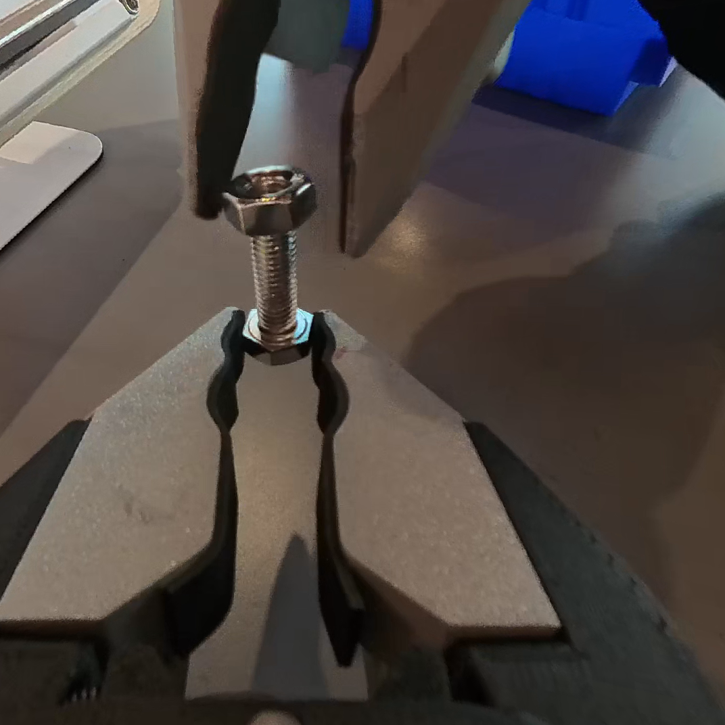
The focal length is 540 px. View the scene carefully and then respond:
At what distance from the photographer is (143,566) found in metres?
0.066

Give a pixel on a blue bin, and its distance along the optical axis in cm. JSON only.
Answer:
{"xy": [566, 47], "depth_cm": 35.2}

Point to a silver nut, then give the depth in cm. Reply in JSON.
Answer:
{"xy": [269, 200], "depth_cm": 10.3}

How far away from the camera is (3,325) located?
0.802 feet

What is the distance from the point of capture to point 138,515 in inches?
2.87

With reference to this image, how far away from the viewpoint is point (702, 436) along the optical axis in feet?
0.761

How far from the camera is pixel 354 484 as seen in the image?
8.3cm

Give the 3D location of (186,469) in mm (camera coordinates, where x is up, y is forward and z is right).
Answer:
(-17, 82, -28)

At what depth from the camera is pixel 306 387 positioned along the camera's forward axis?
9.21 inches

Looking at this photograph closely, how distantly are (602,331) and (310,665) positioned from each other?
0.616ft

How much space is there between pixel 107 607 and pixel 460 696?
0.139ft

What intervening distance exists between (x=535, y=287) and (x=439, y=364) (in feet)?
0.225

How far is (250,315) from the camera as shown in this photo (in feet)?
0.431

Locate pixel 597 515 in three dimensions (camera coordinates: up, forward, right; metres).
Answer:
(-0.055, 0.208, 0.080)

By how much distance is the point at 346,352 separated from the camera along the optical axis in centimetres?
11.3

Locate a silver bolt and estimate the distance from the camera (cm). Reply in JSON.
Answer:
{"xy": [272, 278], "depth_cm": 11.7}
